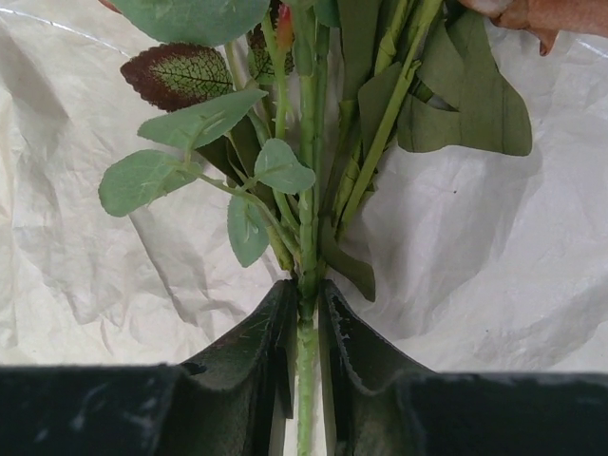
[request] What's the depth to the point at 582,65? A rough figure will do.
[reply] 105 millimeters.
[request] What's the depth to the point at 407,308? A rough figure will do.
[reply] 139 millimeters.
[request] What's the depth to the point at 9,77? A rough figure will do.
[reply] 148 millimeters.
